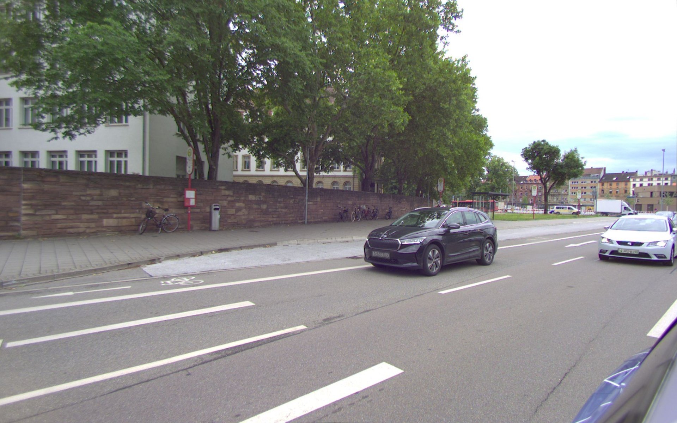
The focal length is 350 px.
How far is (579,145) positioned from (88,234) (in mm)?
58970

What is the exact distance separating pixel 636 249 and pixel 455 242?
6.15m

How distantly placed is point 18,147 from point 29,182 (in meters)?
17.1

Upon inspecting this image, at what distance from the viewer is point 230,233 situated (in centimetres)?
1485

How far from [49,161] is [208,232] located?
1644 centimetres

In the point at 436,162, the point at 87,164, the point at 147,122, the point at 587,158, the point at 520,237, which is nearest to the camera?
the point at 520,237

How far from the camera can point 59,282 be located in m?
6.94

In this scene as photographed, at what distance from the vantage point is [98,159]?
22.3 meters

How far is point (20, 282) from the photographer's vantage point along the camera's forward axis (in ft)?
21.7

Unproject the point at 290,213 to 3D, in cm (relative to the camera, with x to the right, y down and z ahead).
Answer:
(-257, 36, 2047)

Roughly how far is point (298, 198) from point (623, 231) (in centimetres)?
1507

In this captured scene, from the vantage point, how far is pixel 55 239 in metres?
11.5

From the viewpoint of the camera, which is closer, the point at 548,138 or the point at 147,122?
the point at 147,122

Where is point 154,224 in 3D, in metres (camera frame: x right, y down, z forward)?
(-7.36, 0.66, 14.39)

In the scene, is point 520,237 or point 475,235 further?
point 520,237

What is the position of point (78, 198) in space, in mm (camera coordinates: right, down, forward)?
(-9015, -301, 12354)

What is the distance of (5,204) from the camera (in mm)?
10948

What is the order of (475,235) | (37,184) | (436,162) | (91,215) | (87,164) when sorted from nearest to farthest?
(475,235), (37,184), (91,215), (87,164), (436,162)

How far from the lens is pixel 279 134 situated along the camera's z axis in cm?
1866

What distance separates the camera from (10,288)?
253 inches

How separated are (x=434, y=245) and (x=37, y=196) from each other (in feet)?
41.3

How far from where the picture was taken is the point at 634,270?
29.9 ft

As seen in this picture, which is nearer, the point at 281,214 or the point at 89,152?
the point at 281,214
